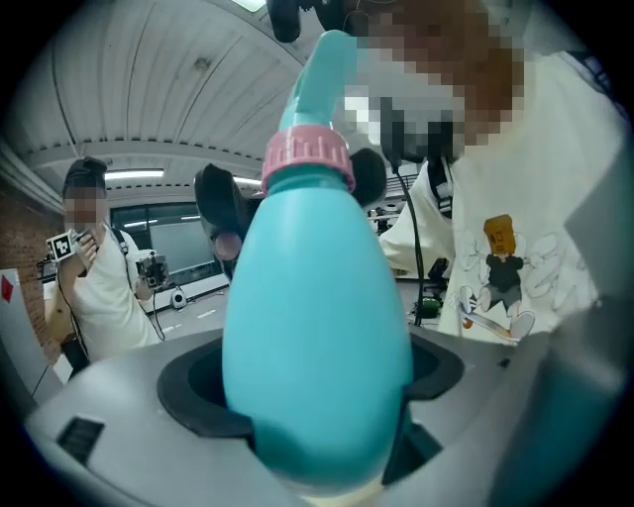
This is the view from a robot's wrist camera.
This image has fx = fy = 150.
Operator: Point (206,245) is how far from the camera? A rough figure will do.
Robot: 13 ft
